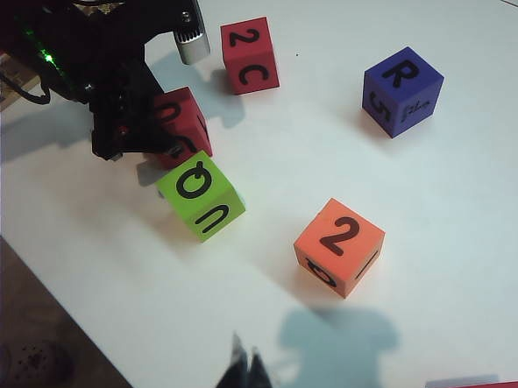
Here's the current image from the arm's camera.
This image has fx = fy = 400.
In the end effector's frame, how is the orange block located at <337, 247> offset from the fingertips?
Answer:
Shift 4.5 cm right, 10.1 cm down and 18.0 cm forward.
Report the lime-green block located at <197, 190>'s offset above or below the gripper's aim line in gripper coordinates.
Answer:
It's 8.2 cm down in the gripper's frame.
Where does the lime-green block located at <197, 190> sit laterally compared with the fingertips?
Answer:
It's 7.1 cm left.
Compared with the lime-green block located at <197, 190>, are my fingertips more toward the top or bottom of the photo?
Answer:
The fingertips are closer to the bottom edge than the lime-green block located at <197, 190>.
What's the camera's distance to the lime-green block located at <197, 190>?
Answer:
Around 33.9 cm.
